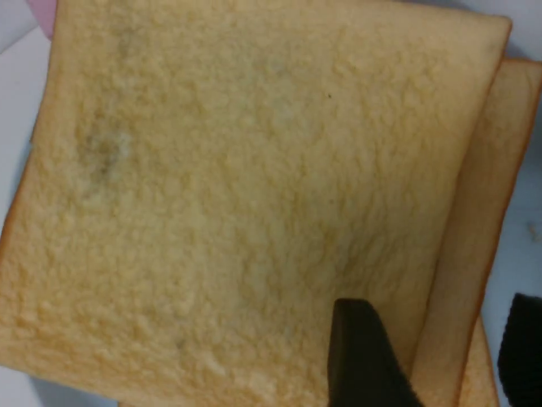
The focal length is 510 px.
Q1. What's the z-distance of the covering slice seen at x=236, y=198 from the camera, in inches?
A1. 5.1 inches

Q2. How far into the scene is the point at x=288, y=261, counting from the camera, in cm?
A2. 12.9 centimetres

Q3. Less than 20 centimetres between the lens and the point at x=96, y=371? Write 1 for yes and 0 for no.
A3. 1

